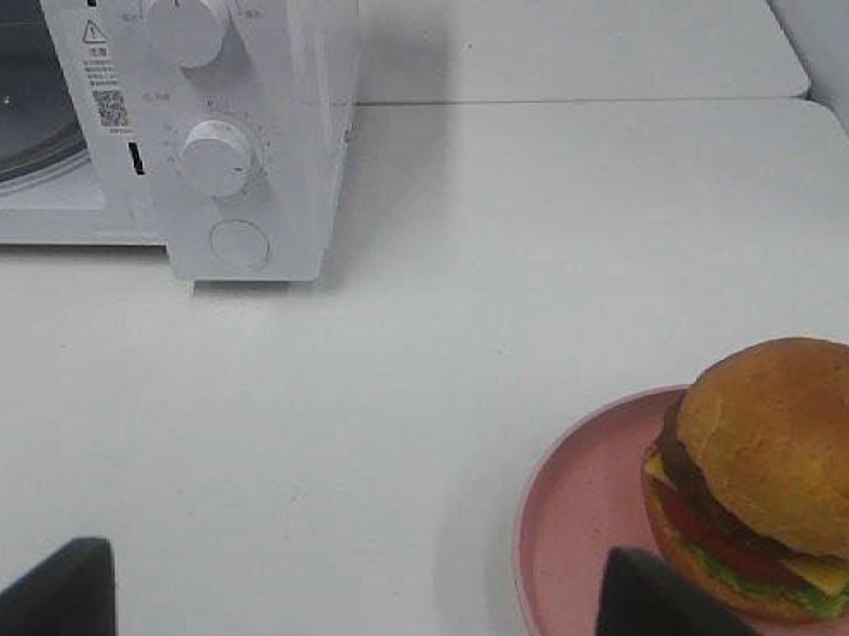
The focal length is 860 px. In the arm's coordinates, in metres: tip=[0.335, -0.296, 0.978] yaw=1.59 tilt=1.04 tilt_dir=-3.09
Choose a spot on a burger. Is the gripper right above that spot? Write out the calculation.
Burger: at (781, 480)
Going straight down, the gripper lands: below the image
Offset right in the image ≈ 0.148 m
Offset up in the image ≈ 0.117 m
Image right, in the arm's axes = (cos(yaw), sin(yaw)) = (cos(1.59), sin(1.59)) = (-0.019, 1.000)
Image up, in the arm's axes = (-sin(yaw), cos(yaw)) = (-1.000, -0.019)
Move = offset right × image right + offset up × image up = 0.148 × (-0.019, 1.000) + 0.117 × (-1.000, -0.019) = (-0.120, 0.146) m
Goal = tip + move = (0.335, -0.296) + (-0.120, 0.146) = (0.215, -0.150) m
Distance to move = √((-0.120)² + 0.146²) = 0.189 m
Lined up (within 0.02 m)? 0.189 ≥ 0.02, so no
